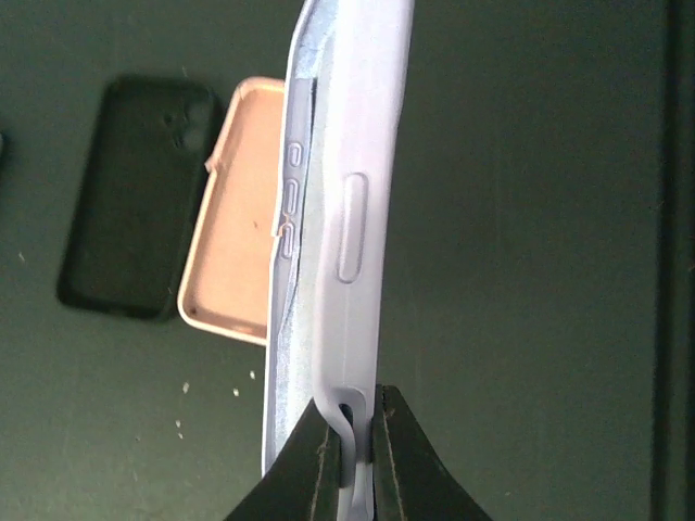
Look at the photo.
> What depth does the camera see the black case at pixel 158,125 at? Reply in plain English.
The z-distance from the camera to the black case at pixel 158,125 is 26.2 centimeters.
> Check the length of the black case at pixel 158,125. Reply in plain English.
The actual length of the black case at pixel 158,125 is close to 14.8 centimeters.
